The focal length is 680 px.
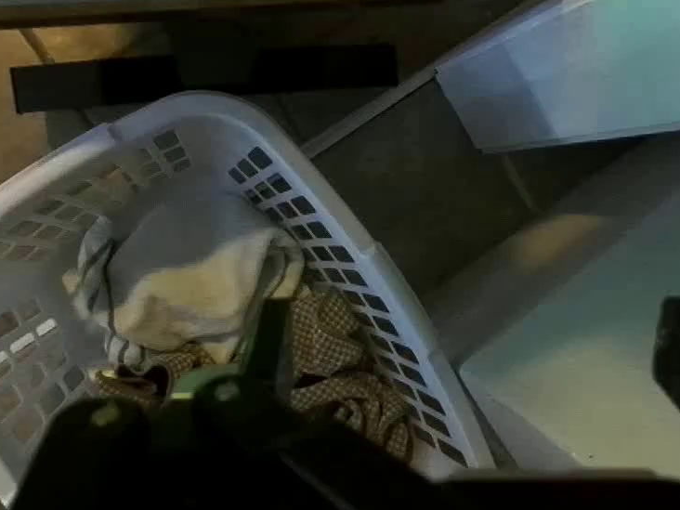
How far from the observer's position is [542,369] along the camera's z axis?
638mm

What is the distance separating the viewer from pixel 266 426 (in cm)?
10.7

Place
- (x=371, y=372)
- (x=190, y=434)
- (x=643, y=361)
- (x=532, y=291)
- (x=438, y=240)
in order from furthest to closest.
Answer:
(x=438, y=240), (x=371, y=372), (x=532, y=291), (x=643, y=361), (x=190, y=434)

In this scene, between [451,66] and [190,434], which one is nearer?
[190,434]

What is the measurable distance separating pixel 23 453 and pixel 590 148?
34.90 inches

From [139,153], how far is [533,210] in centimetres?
62.4

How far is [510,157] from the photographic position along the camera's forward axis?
1.048 m

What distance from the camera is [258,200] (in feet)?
2.870

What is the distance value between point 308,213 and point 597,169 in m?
0.546

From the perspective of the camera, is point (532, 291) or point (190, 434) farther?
point (532, 291)

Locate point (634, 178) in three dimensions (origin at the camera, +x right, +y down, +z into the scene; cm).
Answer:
(41.4, -10.7, 95.2)

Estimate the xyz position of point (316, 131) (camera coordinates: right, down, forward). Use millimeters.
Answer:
(-35, -181, 994)

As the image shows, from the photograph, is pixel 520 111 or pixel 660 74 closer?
pixel 660 74

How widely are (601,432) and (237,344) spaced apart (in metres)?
0.518

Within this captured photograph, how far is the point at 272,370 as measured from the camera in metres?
0.126

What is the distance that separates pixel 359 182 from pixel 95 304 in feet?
1.328

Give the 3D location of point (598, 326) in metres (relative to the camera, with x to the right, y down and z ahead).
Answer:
(0.246, 0.068, 0.645)

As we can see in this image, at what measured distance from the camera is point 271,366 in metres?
0.127

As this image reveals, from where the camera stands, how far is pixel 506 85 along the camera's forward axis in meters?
0.815

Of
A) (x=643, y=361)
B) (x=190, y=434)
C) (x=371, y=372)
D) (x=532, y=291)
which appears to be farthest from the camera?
(x=371, y=372)

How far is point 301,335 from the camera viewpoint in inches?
33.56

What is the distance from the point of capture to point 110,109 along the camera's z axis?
0.931 meters

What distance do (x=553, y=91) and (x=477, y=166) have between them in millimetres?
307
